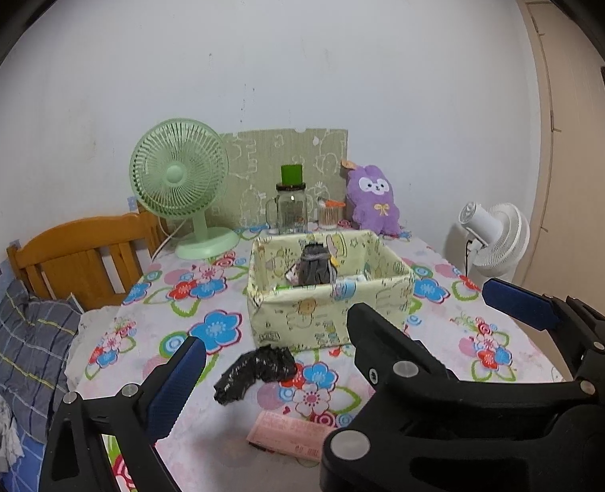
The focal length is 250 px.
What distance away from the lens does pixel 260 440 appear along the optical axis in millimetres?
172

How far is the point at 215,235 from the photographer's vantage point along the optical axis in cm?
61.2

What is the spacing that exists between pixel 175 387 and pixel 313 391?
20.2cm

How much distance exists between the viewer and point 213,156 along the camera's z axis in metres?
0.44

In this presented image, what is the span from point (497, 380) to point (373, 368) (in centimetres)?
29.4

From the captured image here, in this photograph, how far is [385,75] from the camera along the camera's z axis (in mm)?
589

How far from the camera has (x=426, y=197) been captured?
2.549 feet

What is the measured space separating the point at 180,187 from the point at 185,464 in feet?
1.47

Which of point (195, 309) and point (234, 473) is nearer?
point (234, 473)

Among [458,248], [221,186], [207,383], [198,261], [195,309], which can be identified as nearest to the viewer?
[207,383]

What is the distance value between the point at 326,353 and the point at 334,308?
0.07 m

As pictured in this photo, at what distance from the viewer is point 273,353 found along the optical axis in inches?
10.06

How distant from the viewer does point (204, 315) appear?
357 mm

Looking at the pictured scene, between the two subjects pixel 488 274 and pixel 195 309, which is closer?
pixel 195 309

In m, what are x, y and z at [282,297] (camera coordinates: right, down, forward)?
(-0.020, 0.051, 0.241)

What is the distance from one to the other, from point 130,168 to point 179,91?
0.30 meters

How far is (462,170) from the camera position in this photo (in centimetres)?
75.3

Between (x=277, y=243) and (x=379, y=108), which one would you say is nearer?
(x=277, y=243)

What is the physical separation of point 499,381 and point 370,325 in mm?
290

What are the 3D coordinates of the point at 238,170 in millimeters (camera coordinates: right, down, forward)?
(-180, -217, 654)

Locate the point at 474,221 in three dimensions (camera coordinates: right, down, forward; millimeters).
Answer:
(558, -95, 654)

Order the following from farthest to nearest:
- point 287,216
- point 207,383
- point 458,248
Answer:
point 458,248, point 287,216, point 207,383

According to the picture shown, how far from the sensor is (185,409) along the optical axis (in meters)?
0.20
